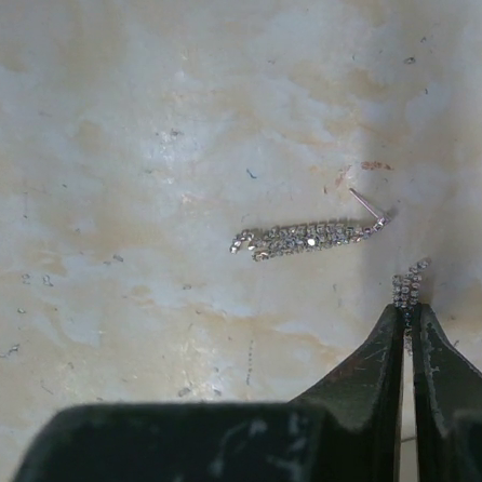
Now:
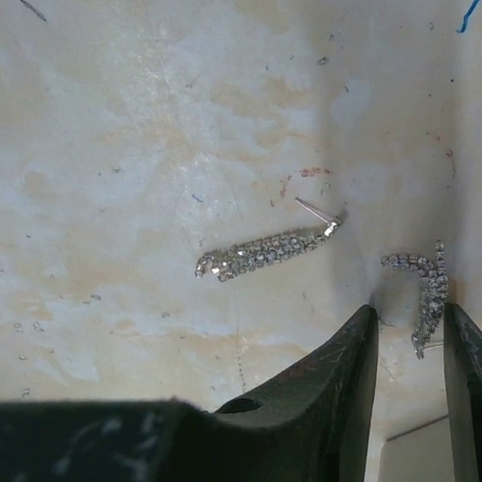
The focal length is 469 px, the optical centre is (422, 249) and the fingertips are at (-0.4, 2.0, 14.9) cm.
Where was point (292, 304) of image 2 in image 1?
[320, 294]
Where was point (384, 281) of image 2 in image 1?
[416, 284]
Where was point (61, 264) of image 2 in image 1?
[90, 219]
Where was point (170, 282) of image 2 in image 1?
[200, 254]
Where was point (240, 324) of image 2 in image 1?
[262, 307]
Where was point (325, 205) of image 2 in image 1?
[378, 200]
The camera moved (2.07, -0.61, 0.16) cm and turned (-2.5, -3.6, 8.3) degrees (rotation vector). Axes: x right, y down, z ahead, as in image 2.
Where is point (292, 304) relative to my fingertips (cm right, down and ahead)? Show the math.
Same point in image 1: (320, 294)
Lens distortion: small
Without the rotation = (320, 294) rotated by (2.5, 3.6, -8.3) degrees = (357, 285)
Parallax in x = 357 - 292 = 65 px
Pixels from centre = 357 - 422 = -65 px
Depth = (focal length * move right - pixels from centre * move ahead) / parallax = (469 * 2.07 - (-65) * 0.16) / 65 = (970.83 - (-10.4)) / 65 = 981.23 / 65 = 15.1 cm
Right of the camera = (x - centre x) * depth / focal length = (292 - 422) * 15.1 / 469 = -4.2 cm
Down from the camera = (y - centre y) * depth / focal length = (304 - 249) * 15.1 / 469 = 1.8 cm
From the fingertips = (right, down, depth) - fingertips = (-4.2, 1.8, 15.1) - (-0.4, 2.0, 14.9) = (-3.8, -0.2, 0.2) cm
Between the fingers? maybe
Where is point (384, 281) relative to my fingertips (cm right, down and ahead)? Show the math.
Same point in image 1: (416, 284)
Lens distortion: small
Without the rotation = (416, 284) rotated by (2.5, 3.6, -8.3) degrees = (449, 262)
Parallax in x = 449 - 384 = 65 px
Pixels from centre = 449 - 422 = 27 px
Depth = (focal length * move right - pixels from centre * move ahead) / parallax = (469 * 2.07 - 27 * 0.16) / 65 = (970.83 - 4.32) / 65 = 966.51 / 65 = 14.9 cm
Right of the camera = (x - centre x) * depth / focal length = (384 - 422) * 14.9 / 469 = -1.2 cm
Down from the camera = (y - centre y) * depth / focal length = (281 - 249) * 14.9 / 469 = 1.0 cm
From the fingertips = (right, down, depth) - fingertips = (-1.2, 1.0, 14.9) - (-0.4, 2.0, 14.9) = (-0.8, -1.0, 0.0) cm
Between the fingers? maybe
